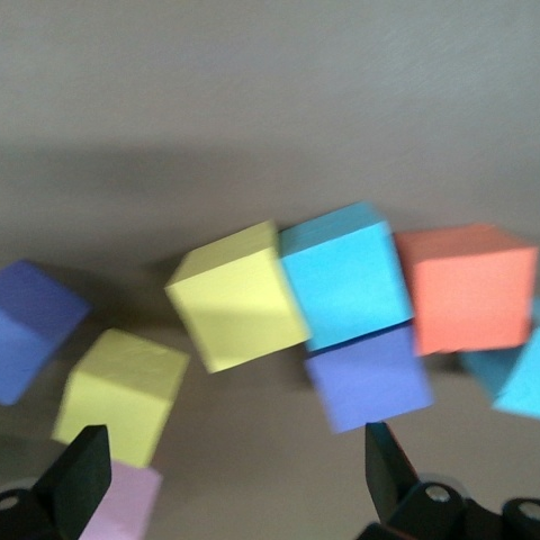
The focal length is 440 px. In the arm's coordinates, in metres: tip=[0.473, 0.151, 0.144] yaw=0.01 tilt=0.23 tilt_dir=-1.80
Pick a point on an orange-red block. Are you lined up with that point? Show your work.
Orange-red block: pixel (470, 272)
Going straight down, the gripper lands at: (254, 325)
Gap right in the image ≈ 0.119 m
Gap up in the image ≈ 0.030 m
Image right, in the arm's axes = (cos(yaw), sin(yaw)) = (cos(0.01), sin(0.01)) = (1.000, 0.010)
Image up, in the arm's axes = (-sin(yaw), cos(yaw)) = (-0.010, 1.000)
Move = gap right × image right + gap up × image up = 0.119 × (1.000, 0.010) + 0.030 × (-0.010, 1.000) = (0.119, 0.031) m
New position = tip + move = (0.473, 0.151) + (0.119, 0.031) = (0.592, 0.182) m
Distance to move = √(0.119² + 0.031²) = 0.123 m
Lined up (within 0.02 m)? 0.123 ≥ 0.02, so no
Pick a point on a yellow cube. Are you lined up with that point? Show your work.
Yellow cube: pixel (227, 289)
Going straight down, the gripper lands at: (254, 325)
Gap right in the image ≈ -0.014 m
Gap up in the image ≈ 0.021 m
Image right, in the arm's axes = (cos(yaw), sin(yaw)) = (cos(0.01), sin(0.01)) = (1.000, 0.010)
Image up, in the arm's axes = (-sin(yaw), cos(yaw)) = (-0.010, 1.000)
Move = gap right × image right + gap up × image up = -0.014 × (1.000, 0.010) + 0.021 × (-0.010, 1.000) = (-0.014, 0.021) m
New position = tip + move = (0.473, 0.151) + (-0.014, 0.021) = (0.459, 0.172) m
Distance to move = √((-0.014)² + 0.021²) = 0.025 m
Lined up (within 0.02 m)? 0.025 ≥ 0.02, so no
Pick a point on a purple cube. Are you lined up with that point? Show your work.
Purple cube: pixel (370, 379)
Going straight down, the gripper lands at: (254, 325)
Gap right in the image ≈ 0.070 m
Gap up in the image ≈ -0.040 m
Image right, in the arm's axes = (cos(yaw), sin(yaw)) = (cos(0.01), sin(0.01)) = (1.000, 0.010)
Image up, in the arm's axes = (-sin(yaw), cos(yaw)) = (-0.010, 1.000)
Move = gap right × image right + gap up × image up = 0.070 × (1.000, 0.010) + (-0.040) × (-0.010, 1.000) = (0.070, -0.039) m
New position = tip + move = (0.473, 0.151) + (0.070, -0.039) = (0.543, 0.112) m
Distance to move = √(0.070² + (-0.039)²) = 0.080 m
Lined up (within 0.02 m)? 0.080 ≥ 0.02, so no
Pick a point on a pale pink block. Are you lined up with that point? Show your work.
Pale pink block: pixel (120, 518)
Going straight down, the gripper lands at: (254, 325)
Gap right in the image ≈ -0.102 m
Gap up in the image ≈ -0.164 m
Image right, in the arm's axes = (cos(yaw), sin(yaw)) = (cos(0.01), sin(0.01)) = (1.000, 0.010)
Image up, in the arm's axes = (-sin(yaw), cos(yaw)) = (-0.010, 1.000)
Move = gap right × image right + gap up × image up = -0.102 × (1.000, 0.010) + (-0.164) × (-0.010, 1.000) = (-0.100, -0.165) m
New position = tip + move = (0.473, 0.151) + (-0.100, -0.165) = (0.373, -0.014) m
Distance to move = √((-0.100)² + (-0.165)²) = 0.193 m
Lined up (within 0.02 m)? 0.193 ≥ 0.02, so no
